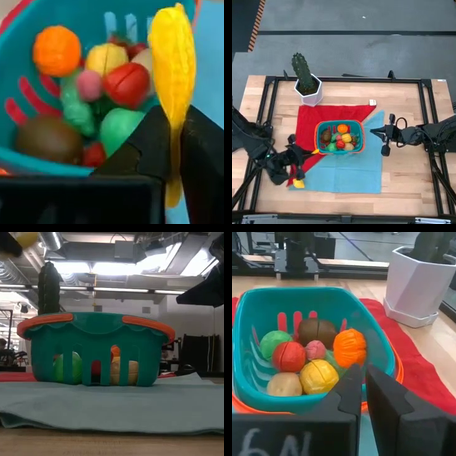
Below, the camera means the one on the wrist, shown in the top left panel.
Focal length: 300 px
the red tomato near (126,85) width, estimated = 4 centimeters
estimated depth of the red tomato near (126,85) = 27 centimeters
